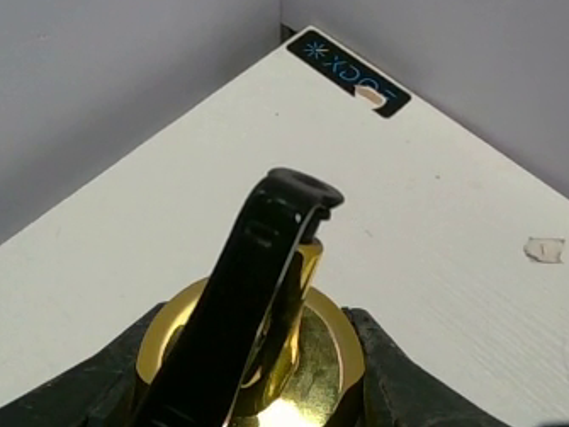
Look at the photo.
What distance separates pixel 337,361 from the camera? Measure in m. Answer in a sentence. The estimated depth of pixel 337,361 from the camera is 0.113 m.
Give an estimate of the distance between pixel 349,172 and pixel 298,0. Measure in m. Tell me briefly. From pixel 349,172 to pixel 298,0 it is 0.178 m.
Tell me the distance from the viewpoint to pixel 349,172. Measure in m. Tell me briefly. Measured from the camera, pixel 349,172 is 0.498 m away.
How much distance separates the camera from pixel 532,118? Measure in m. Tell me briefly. Pixel 532,118 is at a depth of 0.491 m.
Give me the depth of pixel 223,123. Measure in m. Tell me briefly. Pixel 223,123 has a depth from the camera of 0.521 m.
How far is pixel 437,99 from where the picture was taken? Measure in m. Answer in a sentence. From the viewpoint of this photo, pixel 437,99 is 0.541 m away.
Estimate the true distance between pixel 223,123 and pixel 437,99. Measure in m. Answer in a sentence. A string stretched from pixel 223,123 to pixel 437,99 would measure 0.173 m.
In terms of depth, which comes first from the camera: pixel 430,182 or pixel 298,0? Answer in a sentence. When pixel 430,182 and pixel 298,0 are compared by distance to the camera, the closer is pixel 430,182.
